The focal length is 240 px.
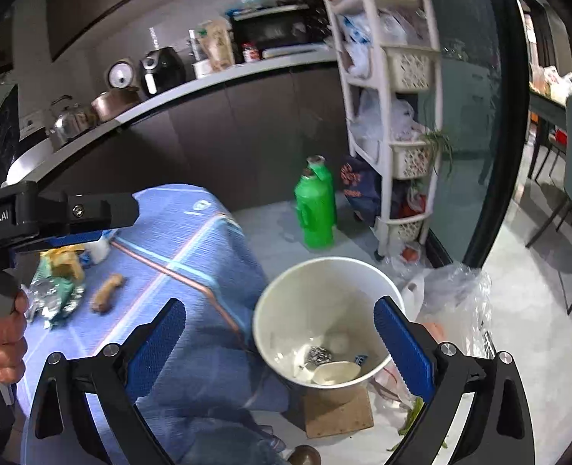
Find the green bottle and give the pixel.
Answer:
[316,209]

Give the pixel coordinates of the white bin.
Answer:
(326, 316)

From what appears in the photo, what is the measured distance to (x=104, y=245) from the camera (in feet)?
1.080

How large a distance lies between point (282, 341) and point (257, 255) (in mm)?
742

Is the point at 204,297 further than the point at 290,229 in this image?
No

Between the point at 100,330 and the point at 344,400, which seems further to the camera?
the point at 344,400

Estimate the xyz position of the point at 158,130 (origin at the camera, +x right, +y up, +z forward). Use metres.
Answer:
(-0.656, 0.533, 1.009)

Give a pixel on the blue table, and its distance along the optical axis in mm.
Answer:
(180,247), 295 mm

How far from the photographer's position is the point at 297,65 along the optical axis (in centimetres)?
87.9

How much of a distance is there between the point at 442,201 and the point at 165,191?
106.2cm

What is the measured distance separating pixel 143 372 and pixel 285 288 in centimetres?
30.5

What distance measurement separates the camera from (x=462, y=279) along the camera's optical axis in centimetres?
57.9

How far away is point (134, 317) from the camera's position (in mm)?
214

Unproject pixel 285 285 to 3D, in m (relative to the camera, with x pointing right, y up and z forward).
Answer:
(-0.001, -0.081, 0.357)

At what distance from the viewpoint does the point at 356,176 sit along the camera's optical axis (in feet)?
2.870

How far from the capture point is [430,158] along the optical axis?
0.633 m

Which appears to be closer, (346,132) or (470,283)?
(470,283)

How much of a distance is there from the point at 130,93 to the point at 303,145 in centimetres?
111.0

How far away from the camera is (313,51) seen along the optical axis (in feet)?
2.834

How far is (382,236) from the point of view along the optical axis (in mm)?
848
